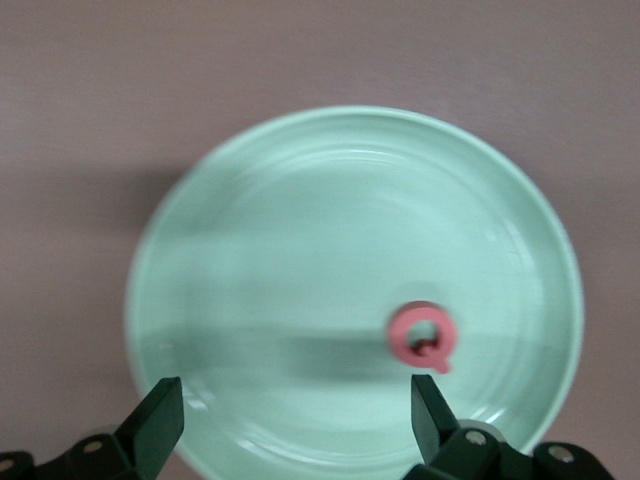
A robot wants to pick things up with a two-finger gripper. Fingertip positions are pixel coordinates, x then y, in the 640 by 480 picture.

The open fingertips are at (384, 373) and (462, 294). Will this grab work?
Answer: Yes

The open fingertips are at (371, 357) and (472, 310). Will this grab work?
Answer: Yes

